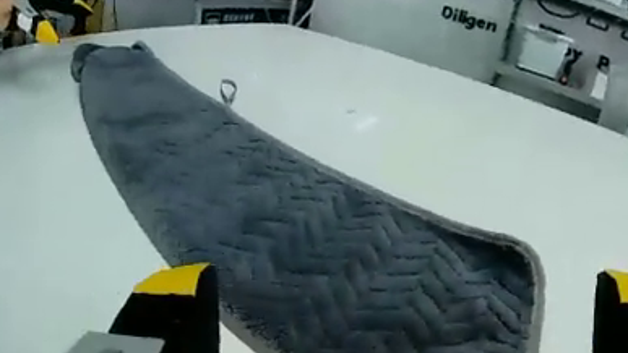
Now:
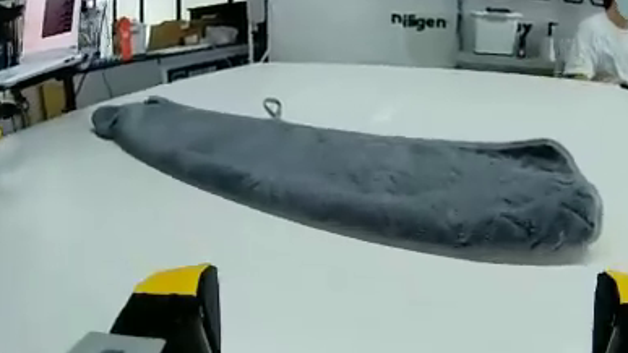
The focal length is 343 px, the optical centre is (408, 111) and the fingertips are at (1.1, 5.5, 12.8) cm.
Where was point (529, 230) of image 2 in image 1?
out of view
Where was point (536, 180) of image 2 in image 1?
[472, 306]
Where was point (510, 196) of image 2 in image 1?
[420, 323]
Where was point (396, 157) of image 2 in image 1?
[312, 207]
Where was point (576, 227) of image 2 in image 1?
out of view
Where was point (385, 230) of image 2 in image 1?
[228, 315]
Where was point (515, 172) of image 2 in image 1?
[456, 276]
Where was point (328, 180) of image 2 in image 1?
[216, 214]
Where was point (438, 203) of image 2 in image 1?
[322, 300]
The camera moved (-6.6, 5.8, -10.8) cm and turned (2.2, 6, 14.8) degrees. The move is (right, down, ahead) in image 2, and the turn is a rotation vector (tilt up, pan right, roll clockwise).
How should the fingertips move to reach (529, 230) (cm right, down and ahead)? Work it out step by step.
In image 1: out of view, so can't triangulate
Depth ≈ 22.6 cm
Right of the camera ≈ 8.7 cm
Down from the camera ≈ 8.6 cm
Offset = (right, down, depth) - fingertips = (8.7, 8.6, 22.6) - (1.1, 5.5, 12.8) = (7.6, 3.1, 9.8) cm
Between the fingers? no
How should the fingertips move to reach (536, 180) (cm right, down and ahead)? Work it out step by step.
In image 1: (472, 306)
Lens distortion: too large to triangulate
Depth ≈ 30.0 cm
Right of the camera ≈ 11.9 cm
Down from the camera ≈ 6.4 cm
Offset = (right, down, depth) - fingertips = (11.9, 6.4, 30.0) - (1.1, 5.5, 12.8) = (10.8, 0.9, 17.2) cm
Between the fingers? no
